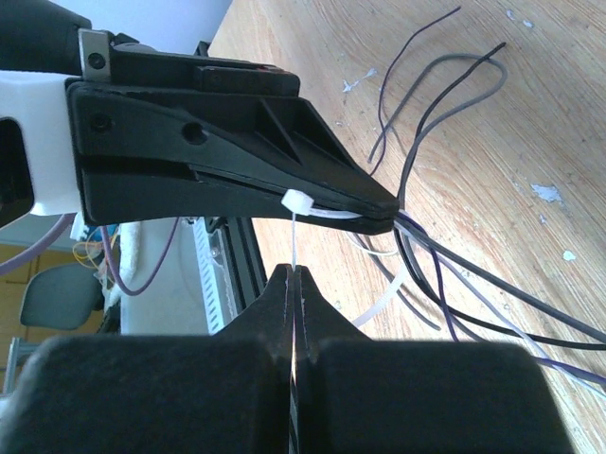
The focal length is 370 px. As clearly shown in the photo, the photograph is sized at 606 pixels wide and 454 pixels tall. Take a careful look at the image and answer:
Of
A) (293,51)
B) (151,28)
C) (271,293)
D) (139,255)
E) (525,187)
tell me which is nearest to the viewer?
(271,293)

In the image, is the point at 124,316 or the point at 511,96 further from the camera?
the point at 124,316

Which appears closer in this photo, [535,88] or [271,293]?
[271,293]

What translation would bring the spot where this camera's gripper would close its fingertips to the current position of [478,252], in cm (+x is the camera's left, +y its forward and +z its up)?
(-10.9, 7.3, 0.4)

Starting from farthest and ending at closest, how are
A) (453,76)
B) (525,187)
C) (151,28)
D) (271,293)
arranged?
(151,28), (453,76), (525,187), (271,293)

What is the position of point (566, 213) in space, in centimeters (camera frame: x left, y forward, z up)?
(-13.4, 18.9, 0.8)

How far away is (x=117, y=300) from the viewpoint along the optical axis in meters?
0.821

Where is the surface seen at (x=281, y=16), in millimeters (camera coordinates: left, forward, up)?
(30, 468, 270)

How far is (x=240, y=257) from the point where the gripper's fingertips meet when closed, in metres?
0.297

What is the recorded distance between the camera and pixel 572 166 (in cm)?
19.1

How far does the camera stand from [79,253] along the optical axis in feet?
3.487

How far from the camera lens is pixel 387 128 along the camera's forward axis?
29.5cm

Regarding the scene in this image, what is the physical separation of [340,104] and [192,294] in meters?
0.329

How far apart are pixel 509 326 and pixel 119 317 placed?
80.0cm

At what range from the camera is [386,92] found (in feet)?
0.991

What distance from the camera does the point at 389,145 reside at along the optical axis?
29.1 cm

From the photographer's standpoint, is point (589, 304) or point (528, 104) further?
point (528, 104)

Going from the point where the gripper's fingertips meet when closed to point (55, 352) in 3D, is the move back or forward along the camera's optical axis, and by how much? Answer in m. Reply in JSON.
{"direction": "back", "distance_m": 0.116}

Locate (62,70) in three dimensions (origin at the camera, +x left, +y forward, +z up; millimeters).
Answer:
(121, 183, 79)

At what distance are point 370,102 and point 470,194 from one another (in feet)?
0.423

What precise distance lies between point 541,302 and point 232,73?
18.9cm

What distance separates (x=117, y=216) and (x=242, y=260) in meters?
0.279

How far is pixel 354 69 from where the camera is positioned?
339 millimetres

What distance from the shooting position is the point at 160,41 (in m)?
0.684

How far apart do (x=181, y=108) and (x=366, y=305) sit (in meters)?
0.195

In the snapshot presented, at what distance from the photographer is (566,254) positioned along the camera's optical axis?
18.6 centimetres

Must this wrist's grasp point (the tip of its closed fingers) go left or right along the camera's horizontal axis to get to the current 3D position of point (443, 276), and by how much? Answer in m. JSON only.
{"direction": "right", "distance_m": 0.094}
